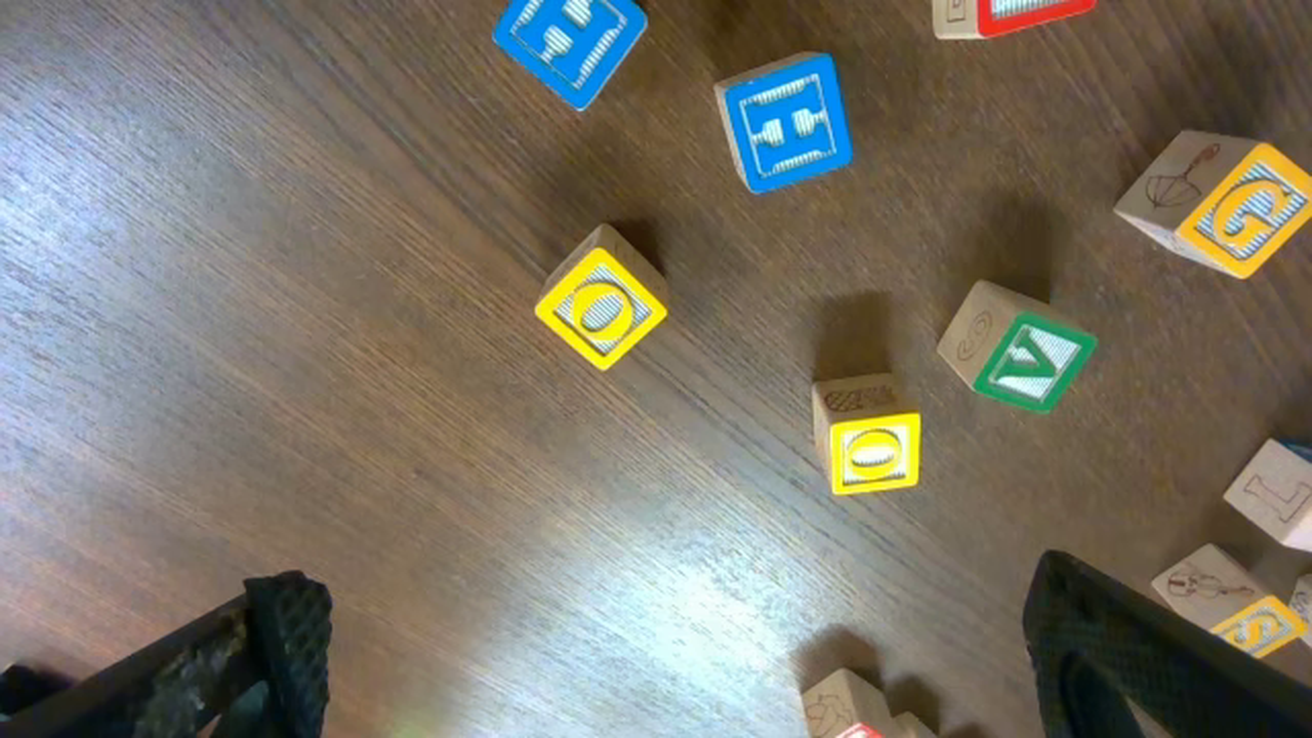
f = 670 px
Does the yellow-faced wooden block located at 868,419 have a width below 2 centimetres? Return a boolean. false
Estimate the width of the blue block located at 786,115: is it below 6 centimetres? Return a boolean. true
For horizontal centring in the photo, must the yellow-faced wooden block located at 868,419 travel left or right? left
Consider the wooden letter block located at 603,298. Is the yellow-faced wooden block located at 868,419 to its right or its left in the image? right
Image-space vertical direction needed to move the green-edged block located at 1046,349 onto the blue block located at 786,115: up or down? up
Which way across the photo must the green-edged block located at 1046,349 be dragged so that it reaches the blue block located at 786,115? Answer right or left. left
